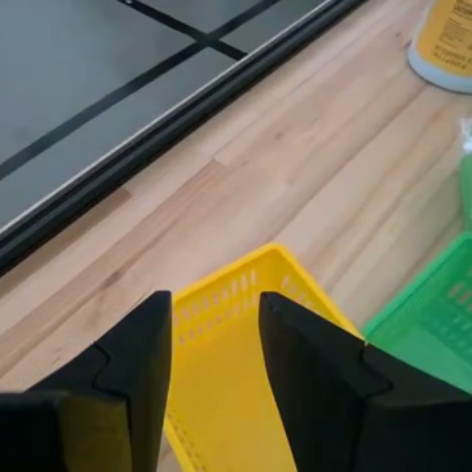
Query: Need the left-right offset of the yellow bin at pixel (241, 315) wrt the fingertips. In cm, please. Return JSON. Count left as positive.
Result: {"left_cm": -3.1}
Query: Work out whether, in its camera frame, the gripper shifts up or down to point straight at the yellow bin at pixel (241, 315). Return JSON.
Result: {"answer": "down"}
Query: fingertips to the yellow bin at pixel (241, 315), forward component along the tool axis only in cm? Return JSON.
Result: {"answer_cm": 15.4}
